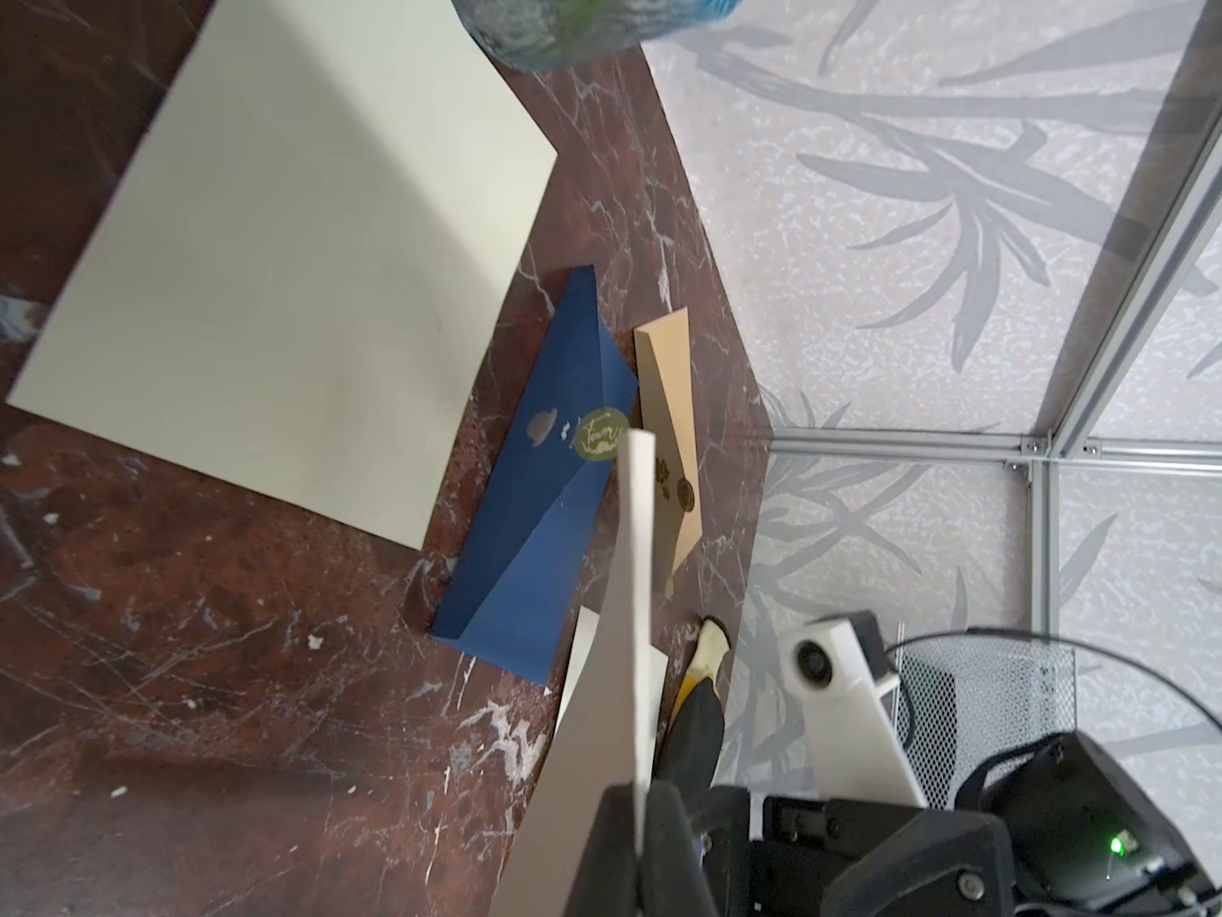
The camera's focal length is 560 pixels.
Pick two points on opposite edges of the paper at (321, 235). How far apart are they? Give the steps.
Actual size ~ 14.9 cm
Opposite edges: (129, 167), (502, 300)
Size in the image = sqrt((502 - 129)**2 + (300 - 167)**2) = 396 px
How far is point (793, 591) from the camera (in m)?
0.859
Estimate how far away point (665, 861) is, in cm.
7.5
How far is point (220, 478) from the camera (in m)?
0.179
